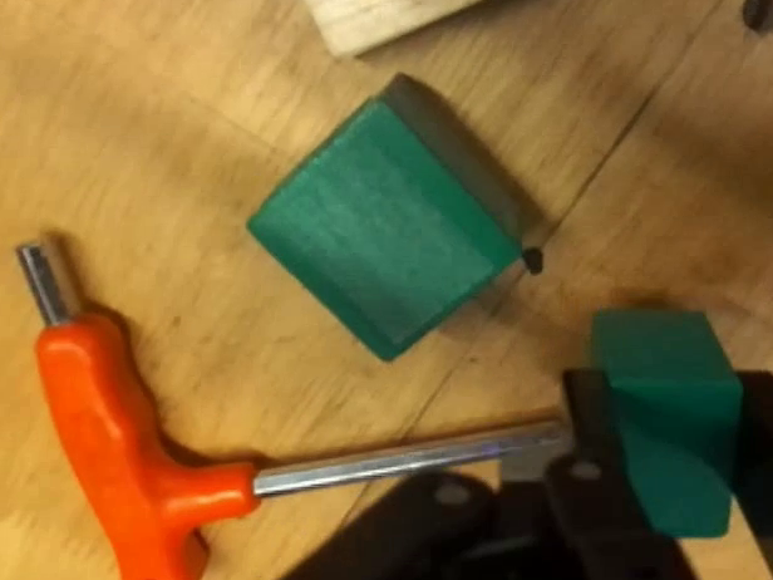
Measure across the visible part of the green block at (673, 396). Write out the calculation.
Physical span ≈ 4.9 cm
Opposite edges: (646, 309), (718, 537)
Span in pixels = √((718 - 646)² + (537 - 309)²) = 239 px
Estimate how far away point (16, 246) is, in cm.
20.4
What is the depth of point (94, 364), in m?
0.200
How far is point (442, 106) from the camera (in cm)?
19.0
